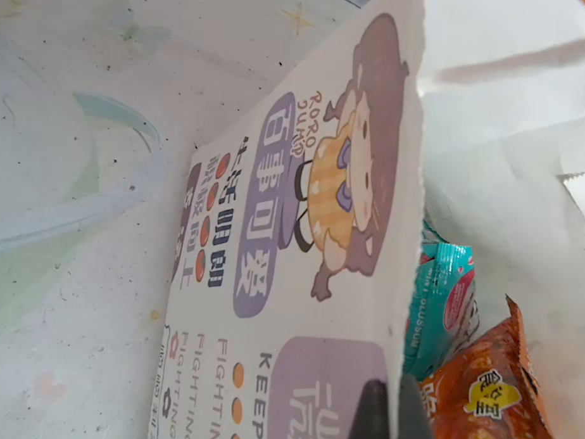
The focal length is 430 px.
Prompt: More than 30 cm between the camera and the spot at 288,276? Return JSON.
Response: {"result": false}

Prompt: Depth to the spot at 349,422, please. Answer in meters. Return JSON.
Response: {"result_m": 0.107}

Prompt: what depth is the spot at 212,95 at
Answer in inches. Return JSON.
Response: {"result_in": 13.8}

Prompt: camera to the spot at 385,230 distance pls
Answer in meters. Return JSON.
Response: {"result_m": 0.099}

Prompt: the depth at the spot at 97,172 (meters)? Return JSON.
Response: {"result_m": 0.309}

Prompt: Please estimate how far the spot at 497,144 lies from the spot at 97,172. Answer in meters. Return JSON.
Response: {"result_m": 0.250}

